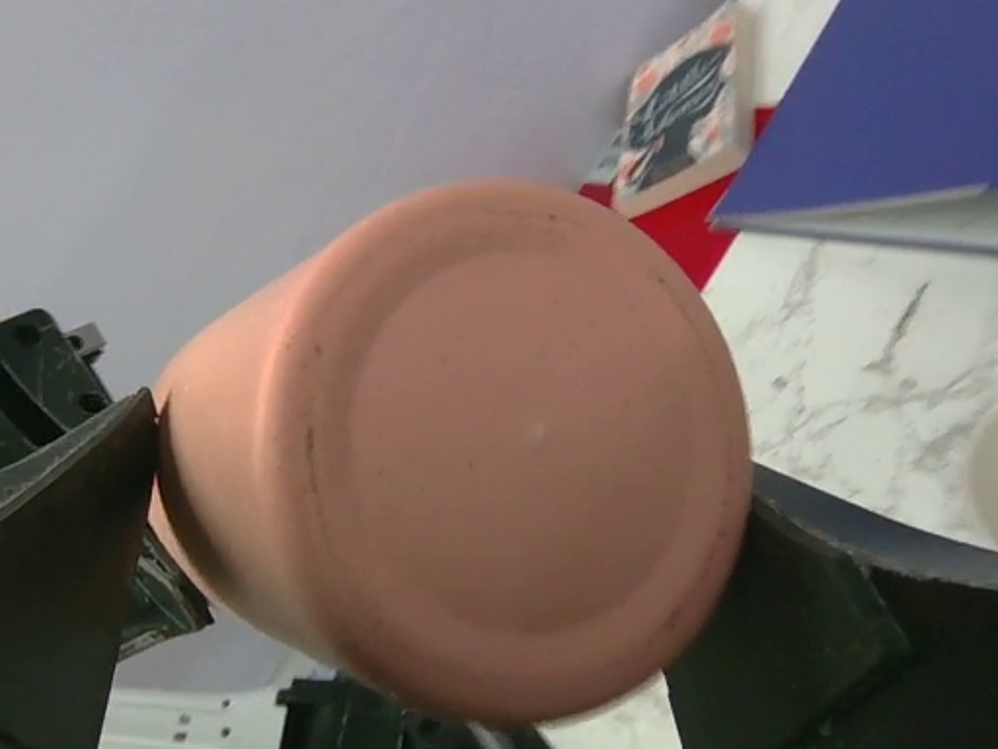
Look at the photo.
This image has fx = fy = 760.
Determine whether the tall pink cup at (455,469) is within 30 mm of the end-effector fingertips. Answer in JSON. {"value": false}
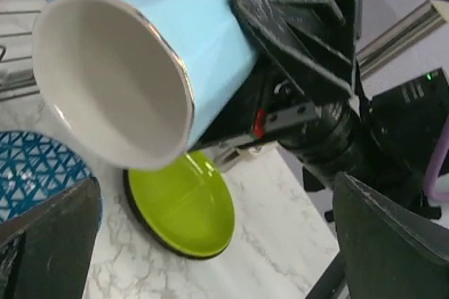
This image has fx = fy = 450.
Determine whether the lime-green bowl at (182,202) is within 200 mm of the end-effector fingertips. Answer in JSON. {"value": false}
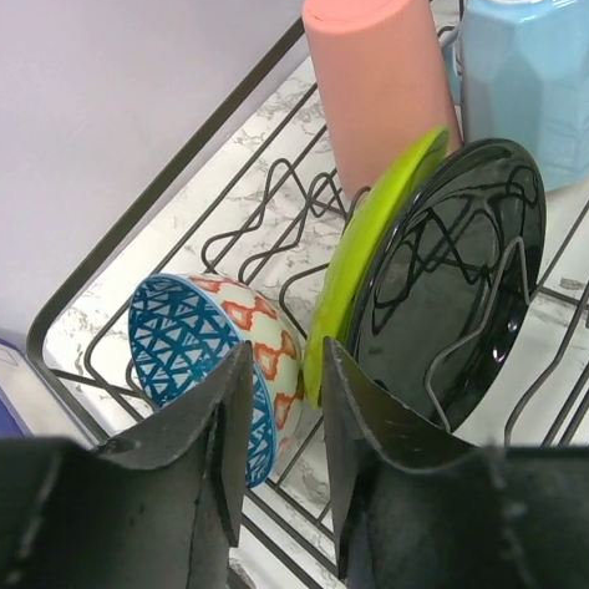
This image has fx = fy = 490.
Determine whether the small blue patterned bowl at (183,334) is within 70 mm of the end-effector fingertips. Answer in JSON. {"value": false}
